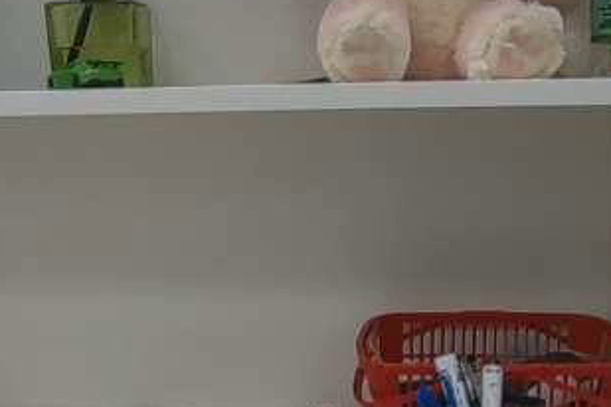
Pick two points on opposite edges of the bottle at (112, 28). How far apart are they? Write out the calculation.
Real size ≈ 10.0 cm
Opposite edges: (48, 30), (151, 27)
Size in pixels = √((151 - 48)² + (30 - 27)²) = 103 px
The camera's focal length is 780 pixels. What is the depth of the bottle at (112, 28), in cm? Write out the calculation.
Depth = focal length × real size / size in pixels = 780 × 10.0 / 103 = 75.7 cm
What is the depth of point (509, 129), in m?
0.79
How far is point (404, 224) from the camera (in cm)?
81.6
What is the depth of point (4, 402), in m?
0.90
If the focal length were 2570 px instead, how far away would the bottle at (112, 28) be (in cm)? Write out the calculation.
Depth = focal length × real size / size in pixels = 2570 × 10.0 / 103 = 249.5 cm
